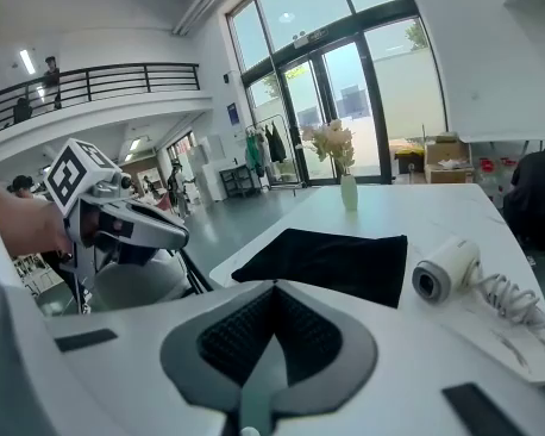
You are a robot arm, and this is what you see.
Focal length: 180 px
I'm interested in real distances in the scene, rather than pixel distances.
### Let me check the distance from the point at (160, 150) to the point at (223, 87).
about 348 cm

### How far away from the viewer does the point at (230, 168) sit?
about 409 cm

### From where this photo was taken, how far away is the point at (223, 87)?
about 337 cm

